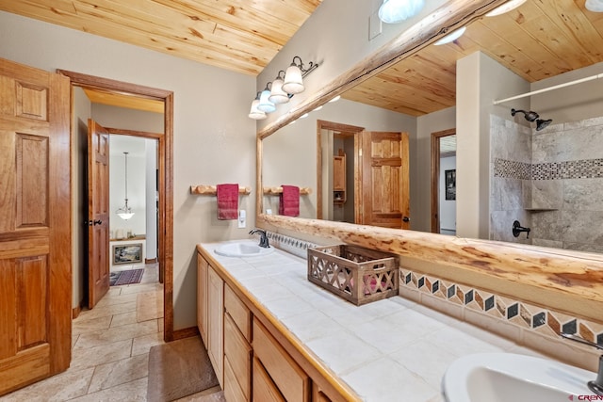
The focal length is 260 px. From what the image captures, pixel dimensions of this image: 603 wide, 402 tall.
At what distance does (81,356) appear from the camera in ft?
6.63

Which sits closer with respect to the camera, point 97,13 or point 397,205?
point 397,205

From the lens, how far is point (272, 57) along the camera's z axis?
2.30m

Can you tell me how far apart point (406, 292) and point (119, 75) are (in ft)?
8.28

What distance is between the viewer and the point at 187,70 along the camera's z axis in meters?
2.32

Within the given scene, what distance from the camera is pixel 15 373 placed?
1.65 meters

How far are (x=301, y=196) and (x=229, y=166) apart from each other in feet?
2.90

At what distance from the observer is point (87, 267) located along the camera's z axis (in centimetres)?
298

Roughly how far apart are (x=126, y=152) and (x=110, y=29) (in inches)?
164

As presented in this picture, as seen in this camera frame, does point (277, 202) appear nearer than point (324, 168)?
No

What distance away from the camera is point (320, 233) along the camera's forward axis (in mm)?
1595

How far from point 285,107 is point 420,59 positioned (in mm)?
1272

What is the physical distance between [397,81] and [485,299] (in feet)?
2.95

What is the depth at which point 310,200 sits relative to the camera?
1.86 meters

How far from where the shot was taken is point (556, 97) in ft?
2.19

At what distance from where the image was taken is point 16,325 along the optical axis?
1.67 m

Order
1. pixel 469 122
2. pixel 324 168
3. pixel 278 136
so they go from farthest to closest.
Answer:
pixel 278 136 → pixel 324 168 → pixel 469 122

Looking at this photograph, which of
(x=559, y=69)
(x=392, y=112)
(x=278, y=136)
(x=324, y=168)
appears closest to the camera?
(x=559, y=69)

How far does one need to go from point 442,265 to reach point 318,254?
0.50 m

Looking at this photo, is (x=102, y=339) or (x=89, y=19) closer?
(x=89, y=19)

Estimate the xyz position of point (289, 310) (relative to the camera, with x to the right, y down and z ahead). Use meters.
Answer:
(-0.04, 0.40, 0.95)

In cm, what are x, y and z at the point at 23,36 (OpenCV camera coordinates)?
(-191, -113, 180)

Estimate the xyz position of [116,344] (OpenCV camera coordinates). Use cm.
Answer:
(-155, 120, 220)
